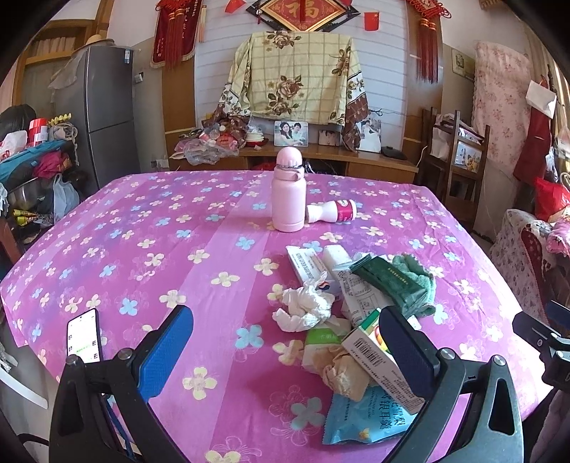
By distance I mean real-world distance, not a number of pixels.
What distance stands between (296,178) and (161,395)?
39.4 cm

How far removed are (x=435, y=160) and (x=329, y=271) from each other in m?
1.559

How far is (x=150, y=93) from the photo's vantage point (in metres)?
1.362

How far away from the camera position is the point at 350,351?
16.4cm

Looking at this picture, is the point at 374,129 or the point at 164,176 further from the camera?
the point at 374,129

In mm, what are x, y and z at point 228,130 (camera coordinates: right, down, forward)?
(-396, -816, 1373)

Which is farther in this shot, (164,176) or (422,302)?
(164,176)

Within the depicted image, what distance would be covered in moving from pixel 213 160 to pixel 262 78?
0.716 meters

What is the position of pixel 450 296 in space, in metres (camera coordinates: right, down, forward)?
(0.289, 0.090, 0.293)

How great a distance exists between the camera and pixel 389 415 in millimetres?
136

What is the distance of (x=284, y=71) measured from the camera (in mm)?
1199

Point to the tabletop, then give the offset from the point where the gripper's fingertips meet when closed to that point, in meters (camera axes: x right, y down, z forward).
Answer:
(150, 249), offset (-0.276, -0.024, 0.260)

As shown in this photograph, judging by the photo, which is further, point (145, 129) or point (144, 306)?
point (145, 129)

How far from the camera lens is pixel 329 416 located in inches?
6.28

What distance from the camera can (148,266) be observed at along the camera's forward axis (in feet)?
1.151

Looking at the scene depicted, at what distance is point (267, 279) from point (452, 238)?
487mm

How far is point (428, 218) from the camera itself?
1.753ft

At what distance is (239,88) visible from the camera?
48.67 inches
